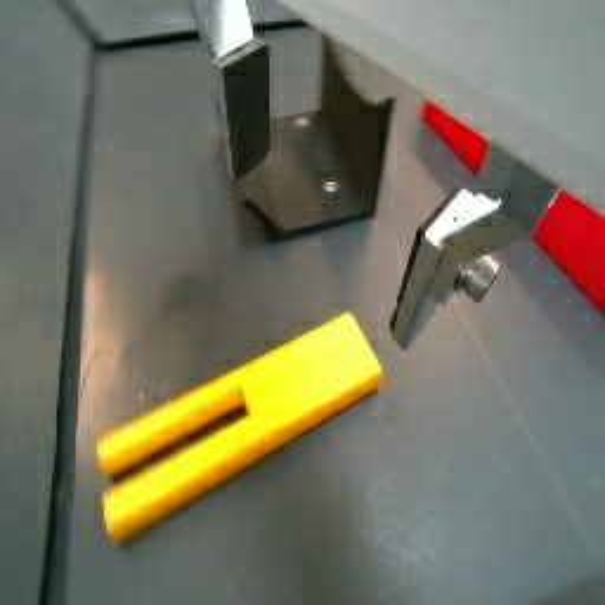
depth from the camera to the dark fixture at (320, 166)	32 centimeters.
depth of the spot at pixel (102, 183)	31 centimeters.
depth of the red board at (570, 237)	26 centimeters.
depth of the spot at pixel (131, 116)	36 centimeters.
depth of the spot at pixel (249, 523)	18 centimeters.
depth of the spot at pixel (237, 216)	29 centimeters.
